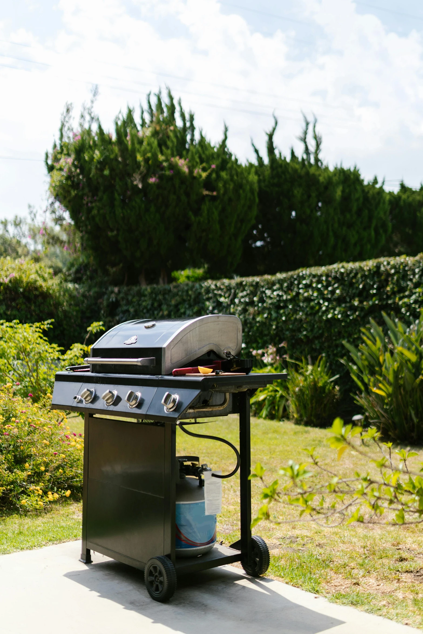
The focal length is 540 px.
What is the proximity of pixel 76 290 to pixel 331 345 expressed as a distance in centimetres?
765

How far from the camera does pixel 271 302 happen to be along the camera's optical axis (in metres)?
9.52

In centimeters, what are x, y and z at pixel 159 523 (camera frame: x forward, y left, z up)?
(284, 27, -108)

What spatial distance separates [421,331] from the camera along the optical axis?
22.2 ft

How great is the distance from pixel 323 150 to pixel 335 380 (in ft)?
39.7

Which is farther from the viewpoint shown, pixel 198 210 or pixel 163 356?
pixel 198 210

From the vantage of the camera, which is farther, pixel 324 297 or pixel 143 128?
pixel 143 128

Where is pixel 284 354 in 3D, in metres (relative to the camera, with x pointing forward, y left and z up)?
(9.44, -1.27, -0.65)

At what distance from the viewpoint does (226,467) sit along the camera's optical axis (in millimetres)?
5910

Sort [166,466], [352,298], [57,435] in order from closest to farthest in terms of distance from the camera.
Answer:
[166,466], [57,435], [352,298]

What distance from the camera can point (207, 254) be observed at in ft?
47.4

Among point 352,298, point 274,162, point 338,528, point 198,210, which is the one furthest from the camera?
point 274,162

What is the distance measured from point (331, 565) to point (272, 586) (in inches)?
19.5

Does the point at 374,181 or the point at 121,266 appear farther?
the point at 374,181

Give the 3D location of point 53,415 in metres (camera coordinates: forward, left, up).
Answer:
(5.36, 1.56, -0.98)

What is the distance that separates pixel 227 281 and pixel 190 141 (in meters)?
5.86

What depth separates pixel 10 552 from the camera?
137 inches

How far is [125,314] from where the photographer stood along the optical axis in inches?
508

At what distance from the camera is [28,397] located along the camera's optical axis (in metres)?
5.95

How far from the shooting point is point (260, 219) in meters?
16.7

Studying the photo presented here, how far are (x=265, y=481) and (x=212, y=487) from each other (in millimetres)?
2319

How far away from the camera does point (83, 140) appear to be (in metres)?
13.6

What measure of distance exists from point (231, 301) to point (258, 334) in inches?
38.4
